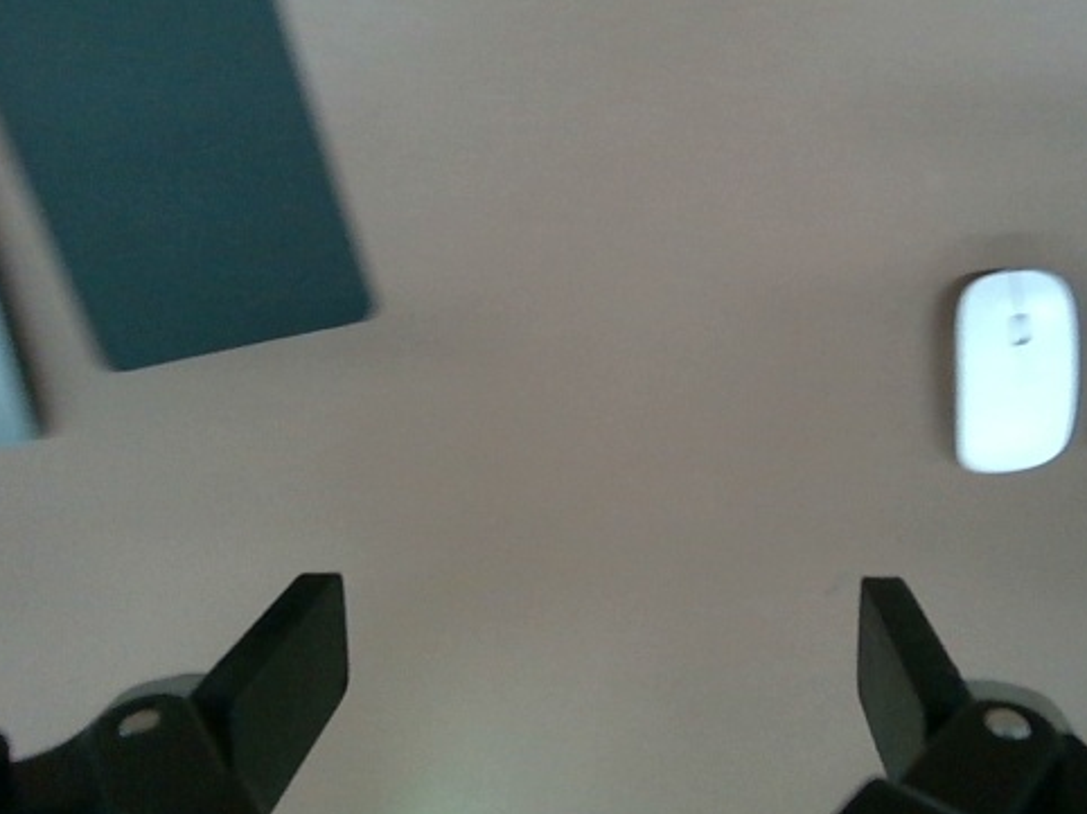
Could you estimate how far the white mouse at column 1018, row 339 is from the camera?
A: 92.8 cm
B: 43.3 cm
B
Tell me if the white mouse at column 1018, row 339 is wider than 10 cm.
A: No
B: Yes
A
